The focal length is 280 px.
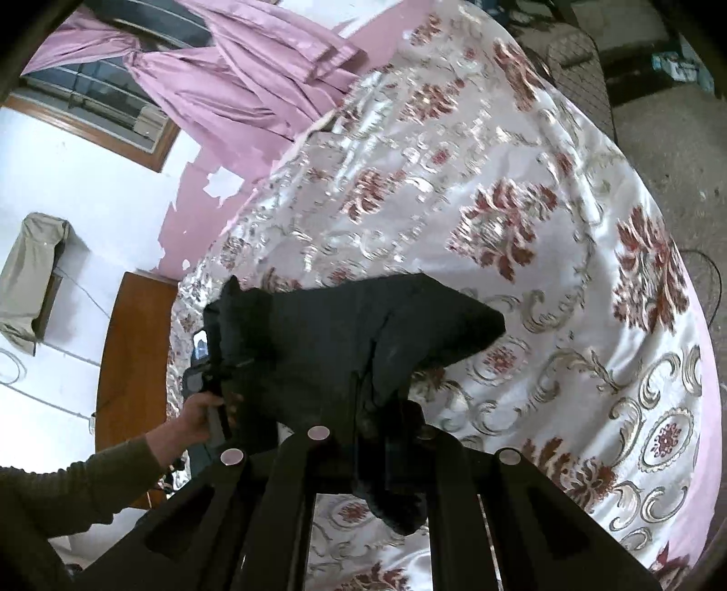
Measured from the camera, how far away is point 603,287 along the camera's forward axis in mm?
217

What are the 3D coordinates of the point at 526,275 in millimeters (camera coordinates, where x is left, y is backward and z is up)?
(-191, -290, 36)

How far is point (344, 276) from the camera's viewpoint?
1.423ft

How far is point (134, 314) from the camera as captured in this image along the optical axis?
1.32 meters

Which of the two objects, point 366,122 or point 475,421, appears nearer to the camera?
point 475,421

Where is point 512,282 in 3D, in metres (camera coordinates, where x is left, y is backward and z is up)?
(-0.176, -0.301, 0.028)

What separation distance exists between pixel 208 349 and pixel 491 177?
1.699 feet

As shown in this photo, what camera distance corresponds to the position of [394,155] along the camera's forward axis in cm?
48.0

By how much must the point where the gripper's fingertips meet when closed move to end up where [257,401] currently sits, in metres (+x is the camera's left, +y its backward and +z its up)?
(0.182, -0.297, -0.123)

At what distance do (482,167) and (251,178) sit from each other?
95.3 cm

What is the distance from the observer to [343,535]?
0.972 ft

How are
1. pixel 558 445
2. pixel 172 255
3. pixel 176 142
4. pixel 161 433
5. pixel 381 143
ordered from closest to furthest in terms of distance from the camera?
pixel 558 445 < pixel 161 433 < pixel 381 143 < pixel 176 142 < pixel 172 255

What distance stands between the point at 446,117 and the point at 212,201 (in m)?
1.13

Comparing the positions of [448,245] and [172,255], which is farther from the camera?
[172,255]

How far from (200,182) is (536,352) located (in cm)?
132.8

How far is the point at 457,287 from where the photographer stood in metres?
0.34

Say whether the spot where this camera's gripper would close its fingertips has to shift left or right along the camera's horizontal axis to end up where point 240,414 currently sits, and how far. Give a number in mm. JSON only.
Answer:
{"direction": "left", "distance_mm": 212}

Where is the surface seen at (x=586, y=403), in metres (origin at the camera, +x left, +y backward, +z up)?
(-0.228, -0.208, -0.100)

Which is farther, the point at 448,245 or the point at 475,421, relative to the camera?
the point at 448,245

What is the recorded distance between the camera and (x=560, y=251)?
26.4 cm

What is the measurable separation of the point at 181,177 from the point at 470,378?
1.32 meters

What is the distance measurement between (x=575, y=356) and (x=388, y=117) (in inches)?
23.04

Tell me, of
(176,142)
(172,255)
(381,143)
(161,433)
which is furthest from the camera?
(172,255)

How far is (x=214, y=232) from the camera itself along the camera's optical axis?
129.6cm

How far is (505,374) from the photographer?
0.899 ft

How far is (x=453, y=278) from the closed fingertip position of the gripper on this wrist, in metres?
0.26

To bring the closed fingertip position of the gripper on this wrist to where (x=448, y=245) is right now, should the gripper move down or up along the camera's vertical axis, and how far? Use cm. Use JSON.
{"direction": "up", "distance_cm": 12.0}
